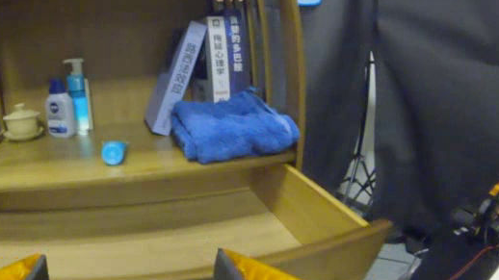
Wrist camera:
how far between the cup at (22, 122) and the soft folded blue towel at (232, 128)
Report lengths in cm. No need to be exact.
43 cm

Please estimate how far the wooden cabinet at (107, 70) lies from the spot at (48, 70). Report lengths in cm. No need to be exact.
14 cm

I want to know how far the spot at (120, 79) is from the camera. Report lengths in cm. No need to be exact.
67 cm

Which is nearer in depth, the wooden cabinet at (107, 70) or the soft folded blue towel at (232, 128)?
the soft folded blue towel

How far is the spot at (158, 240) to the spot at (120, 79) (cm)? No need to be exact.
44 cm

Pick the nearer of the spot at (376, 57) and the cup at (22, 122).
the cup at (22, 122)

